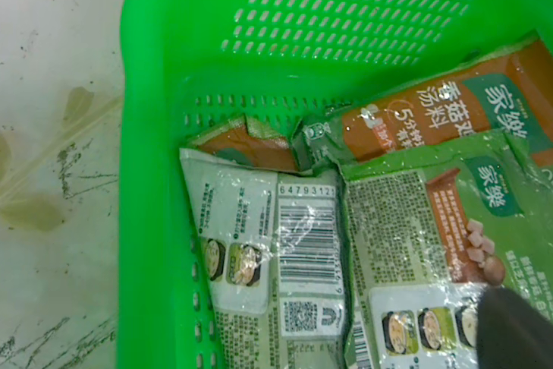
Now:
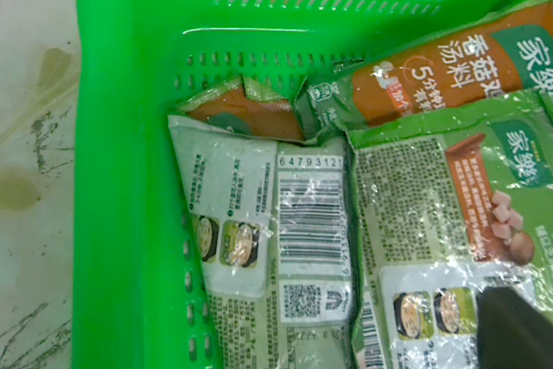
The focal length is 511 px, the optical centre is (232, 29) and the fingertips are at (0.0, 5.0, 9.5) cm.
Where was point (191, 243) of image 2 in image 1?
[199, 265]
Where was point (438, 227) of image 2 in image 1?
[420, 251]
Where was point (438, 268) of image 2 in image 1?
[421, 289]
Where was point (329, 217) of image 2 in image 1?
[323, 240]
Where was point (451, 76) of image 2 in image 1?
[429, 117]
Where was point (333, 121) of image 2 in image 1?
[326, 157]
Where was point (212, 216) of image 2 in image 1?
[220, 239]
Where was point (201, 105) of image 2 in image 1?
[208, 140]
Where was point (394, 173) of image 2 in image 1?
[381, 203]
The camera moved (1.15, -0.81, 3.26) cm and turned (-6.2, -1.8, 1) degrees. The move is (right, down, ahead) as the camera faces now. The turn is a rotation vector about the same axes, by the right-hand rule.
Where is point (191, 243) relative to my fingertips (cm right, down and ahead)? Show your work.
In image 1: (199, 265)
Lens distortion: small
With the camera's turn undone = (199, 265) rotated by (6.2, 1.8, -1) degrees = (220, 201)
Disparity in y = 201 - 243 = -42 px
Pixels from centre = 201 - 29 = 172 px
Depth = (focal length * move down - pixels from centre * move ahead) / disparity = (511 * (-0.81) - 172 * 3.26) / (-42) = (-413.91 - 560.72) / (-42) = -974.63 / (-42) = 23.2 cm
Right of the camera: about -1.9 cm
Down from the camera: about 9.1 cm
From the fingertips = (right, down, depth) - fingertips = (-1.9, 9.1, 23.2) - (0.0, 5.0, 9.5) = (-1.9, 4.1, 13.7) cm
Would the fingertips close on that exact spot? no
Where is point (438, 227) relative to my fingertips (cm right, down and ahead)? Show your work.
In image 1: (420, 251)
Lens distortion: small, but non-square pixels can throw off triangulation
Depth: about 21.9 cm
Right of the camera: about 8.8 cm
Down from the camera: about 7.9 cm
From the fingertips = (right, down, depth) - fingertips = (8.8, 7.9, 21.9) - (0.0, 5.0, 9.5) = (8.8, 2.9, 12.4) cm
Would the fingertips close on that exact spot? no
